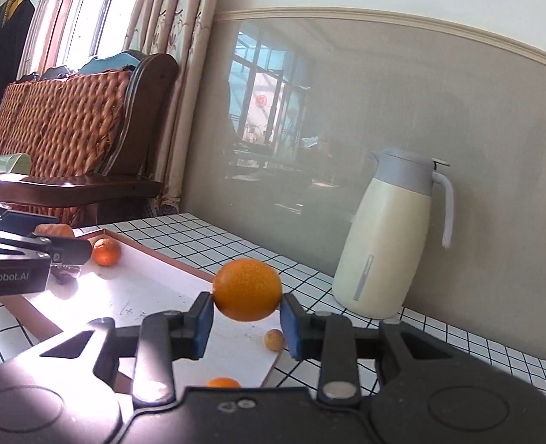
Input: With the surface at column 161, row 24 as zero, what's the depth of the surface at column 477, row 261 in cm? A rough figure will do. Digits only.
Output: -23
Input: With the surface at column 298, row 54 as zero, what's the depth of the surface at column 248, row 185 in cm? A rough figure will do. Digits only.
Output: 10
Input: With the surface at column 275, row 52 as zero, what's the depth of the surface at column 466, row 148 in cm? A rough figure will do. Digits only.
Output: -17
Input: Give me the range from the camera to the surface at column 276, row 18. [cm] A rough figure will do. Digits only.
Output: 66
